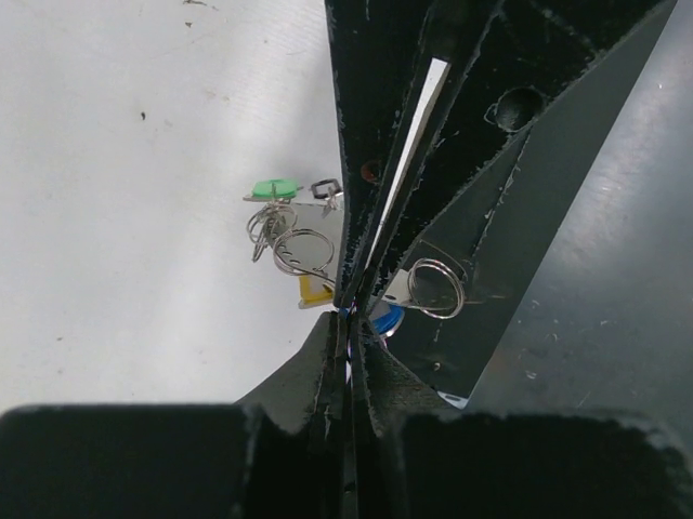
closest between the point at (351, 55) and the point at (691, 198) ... The point at (351, 55).
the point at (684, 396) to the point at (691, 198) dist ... 8.8 inches.
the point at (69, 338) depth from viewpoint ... 17.2 inches.
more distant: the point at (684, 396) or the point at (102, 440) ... The point at (684, 396).
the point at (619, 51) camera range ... 15.5 inches.
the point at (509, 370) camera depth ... 18.7 inches.
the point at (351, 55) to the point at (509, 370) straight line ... 17.7 inches.
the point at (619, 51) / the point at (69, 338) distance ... 21.7 inches.
